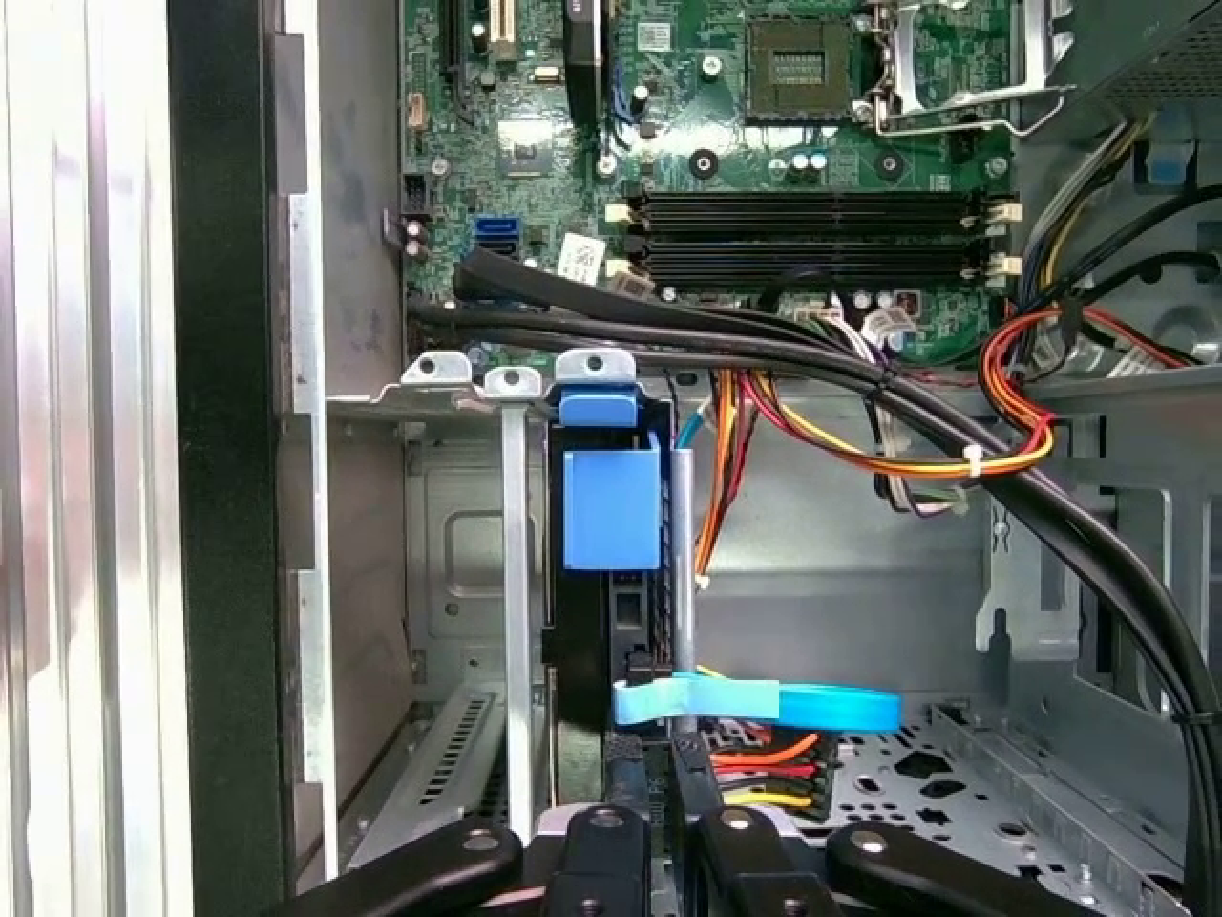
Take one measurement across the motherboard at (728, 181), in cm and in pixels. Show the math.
True span: about 24.2 cm
Edge pixels: (403, 181), (1011, 181)
Apparent span = 1011 - 403 = 608 px
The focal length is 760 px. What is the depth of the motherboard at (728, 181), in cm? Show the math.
Depth = focal length * true span / apparent span = 760 * 24.2 / 608 = 30.2 cm
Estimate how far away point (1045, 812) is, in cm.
22.9
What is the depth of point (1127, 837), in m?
0.23
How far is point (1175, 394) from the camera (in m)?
0.22
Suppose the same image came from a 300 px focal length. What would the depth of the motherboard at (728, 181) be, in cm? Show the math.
Depth = focal length * true span / apparent span = 300 * 24.2 / 608 = 11.9 cm
